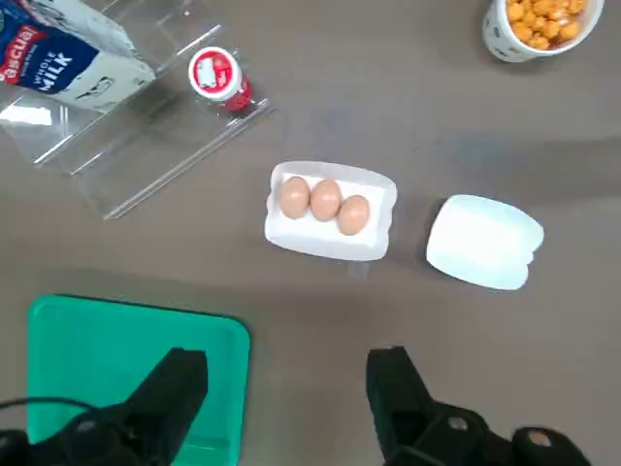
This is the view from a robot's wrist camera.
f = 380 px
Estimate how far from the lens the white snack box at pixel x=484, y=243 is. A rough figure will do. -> approximately 529 mm
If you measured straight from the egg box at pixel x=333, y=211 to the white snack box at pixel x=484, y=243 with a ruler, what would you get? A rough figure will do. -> approximately 220 mm
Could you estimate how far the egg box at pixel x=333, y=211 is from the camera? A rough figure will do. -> approximately 516 mm
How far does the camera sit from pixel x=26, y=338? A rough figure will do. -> approximately 587 mm
